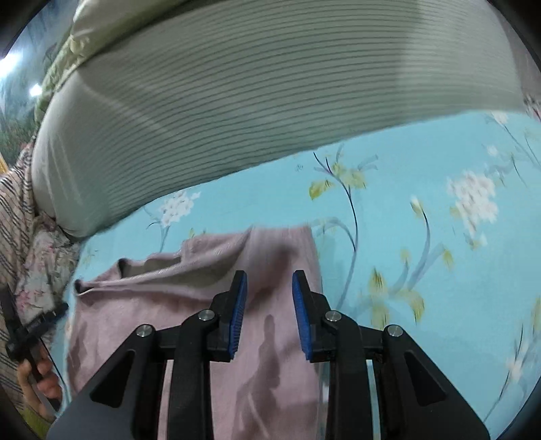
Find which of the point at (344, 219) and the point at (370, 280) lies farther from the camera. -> The point at (344, 219).
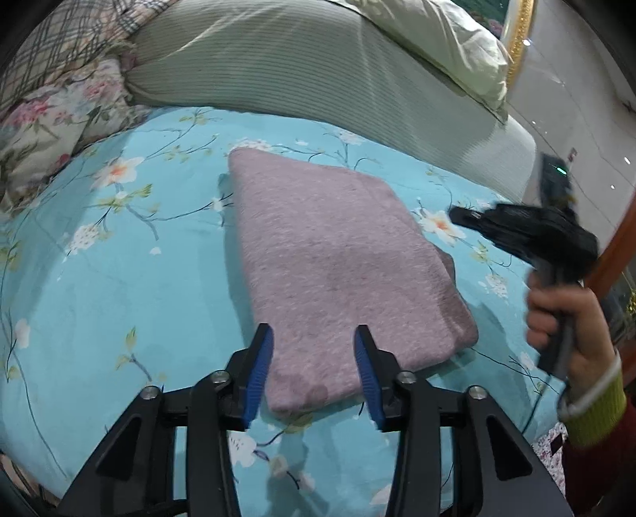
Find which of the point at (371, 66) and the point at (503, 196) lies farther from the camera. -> The point at (503, 196).
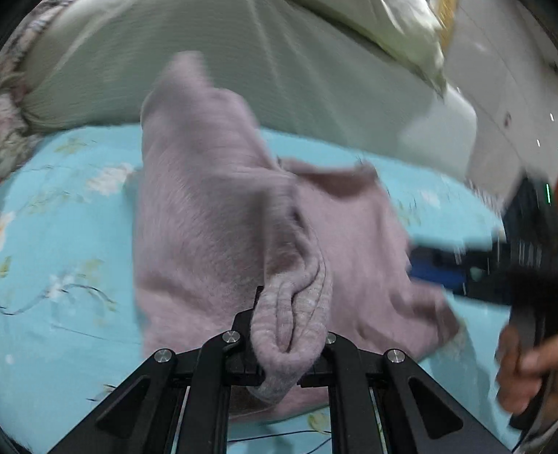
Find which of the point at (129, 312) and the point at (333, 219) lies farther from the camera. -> The point at (333, 219).
